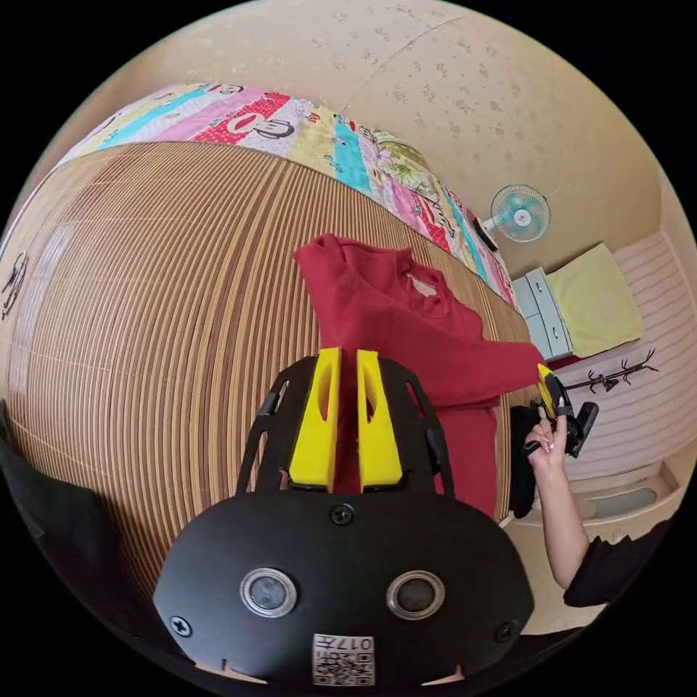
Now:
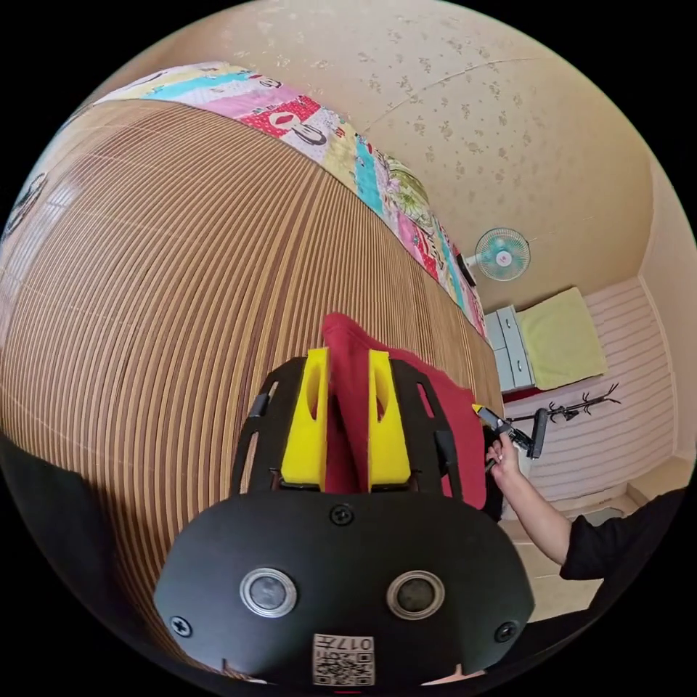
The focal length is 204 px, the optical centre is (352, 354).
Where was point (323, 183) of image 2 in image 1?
[287, 175]
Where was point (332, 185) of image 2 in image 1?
[300, 174]
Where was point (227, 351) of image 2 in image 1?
[189, 375]
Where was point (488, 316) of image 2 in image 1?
[516, 281]
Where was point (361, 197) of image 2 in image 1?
[339, 178]
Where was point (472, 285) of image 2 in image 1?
[493, 250]
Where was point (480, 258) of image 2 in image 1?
[498, 220]
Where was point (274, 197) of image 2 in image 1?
[230, 206]
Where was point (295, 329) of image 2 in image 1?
[256, 340]
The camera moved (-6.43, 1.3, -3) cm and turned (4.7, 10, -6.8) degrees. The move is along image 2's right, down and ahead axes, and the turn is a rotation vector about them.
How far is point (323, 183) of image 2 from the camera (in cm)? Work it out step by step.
In image 1: (287, 175)
Lens distortion: too large to triangulate
Estimated depth ≈ 29.7 cm
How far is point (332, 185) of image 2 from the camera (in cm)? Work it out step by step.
In image 1: (300, 174)
Lens distortion: too large to triangulate
Estimated depth ≈ 31.7 cm
